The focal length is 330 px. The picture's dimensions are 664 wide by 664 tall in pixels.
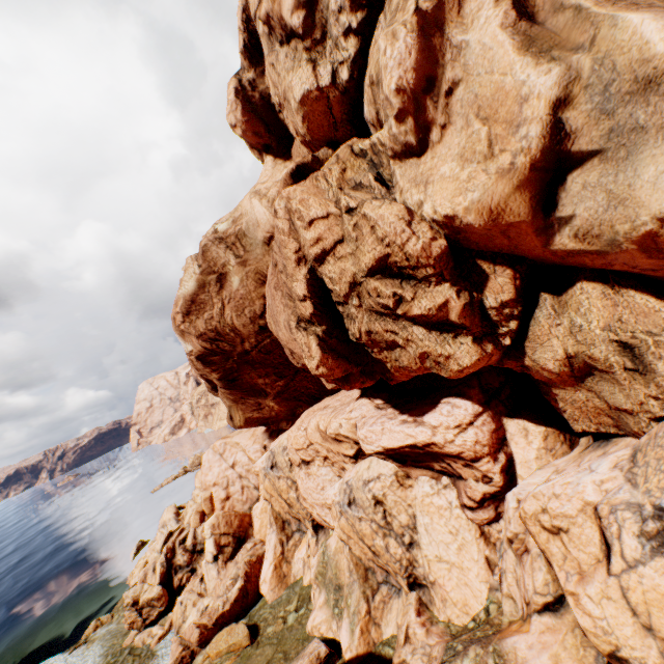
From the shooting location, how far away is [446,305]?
888cm

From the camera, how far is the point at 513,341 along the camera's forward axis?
10.1m

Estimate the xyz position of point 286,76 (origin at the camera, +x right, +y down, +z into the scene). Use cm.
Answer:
(-177, -1004, 1303)

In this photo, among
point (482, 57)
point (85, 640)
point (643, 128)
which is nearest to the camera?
point (643, 128)

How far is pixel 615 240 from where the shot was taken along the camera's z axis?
6250mm

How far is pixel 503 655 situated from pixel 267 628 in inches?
742

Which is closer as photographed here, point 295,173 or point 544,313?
point 544,313

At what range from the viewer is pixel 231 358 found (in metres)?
23.3

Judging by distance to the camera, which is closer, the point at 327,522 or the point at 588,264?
the point at 588,264

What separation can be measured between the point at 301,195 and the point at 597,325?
889 centimetres

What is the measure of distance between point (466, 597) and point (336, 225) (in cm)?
1613

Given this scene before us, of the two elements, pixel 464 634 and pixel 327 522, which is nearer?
pixel 464 634

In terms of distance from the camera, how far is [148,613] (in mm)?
27156

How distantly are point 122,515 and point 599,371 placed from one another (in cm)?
7856

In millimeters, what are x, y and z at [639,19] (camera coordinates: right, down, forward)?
(4427, -4501, 4777)

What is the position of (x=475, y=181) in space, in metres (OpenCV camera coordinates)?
(3.06, -3.21, 7.07)

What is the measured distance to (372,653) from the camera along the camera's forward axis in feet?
51.7

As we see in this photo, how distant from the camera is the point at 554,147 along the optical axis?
6145 mm

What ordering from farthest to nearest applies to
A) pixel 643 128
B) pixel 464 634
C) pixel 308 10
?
pixel 464 634 → pixel 308 10 → pixel 643 128

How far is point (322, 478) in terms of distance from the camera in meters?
20.6

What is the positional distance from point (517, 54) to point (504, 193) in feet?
8.03

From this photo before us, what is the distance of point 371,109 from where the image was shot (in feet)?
34.5

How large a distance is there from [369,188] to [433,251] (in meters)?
3.17
